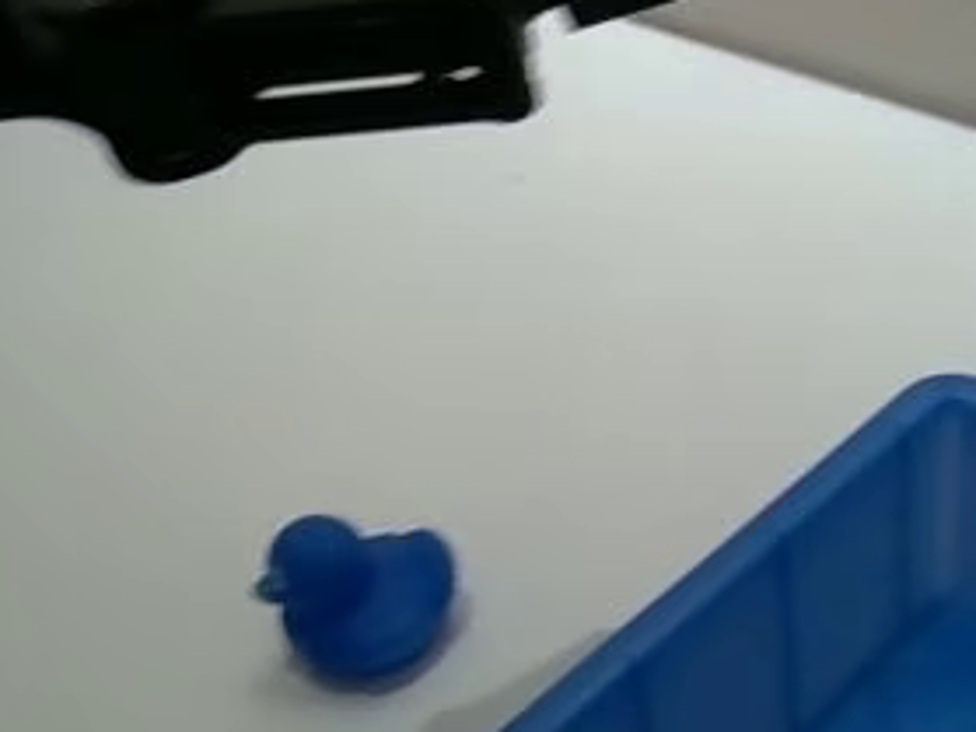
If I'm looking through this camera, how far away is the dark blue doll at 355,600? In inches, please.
15 in

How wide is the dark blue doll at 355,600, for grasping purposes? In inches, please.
2 in

